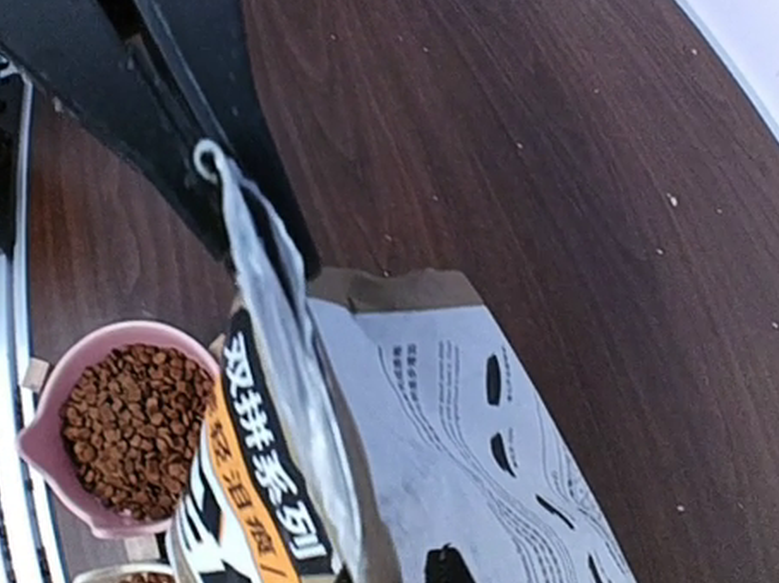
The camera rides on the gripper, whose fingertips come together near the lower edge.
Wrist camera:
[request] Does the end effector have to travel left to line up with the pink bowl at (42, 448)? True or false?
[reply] true
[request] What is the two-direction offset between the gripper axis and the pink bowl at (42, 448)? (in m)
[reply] left by 0.209, then down by 0.129
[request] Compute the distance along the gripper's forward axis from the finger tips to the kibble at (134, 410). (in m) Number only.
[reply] 0.182
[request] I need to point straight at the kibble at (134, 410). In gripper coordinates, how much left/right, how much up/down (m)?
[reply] left by 0.153, then down by 0.115
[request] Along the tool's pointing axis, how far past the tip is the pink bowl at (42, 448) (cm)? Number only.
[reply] 15.5
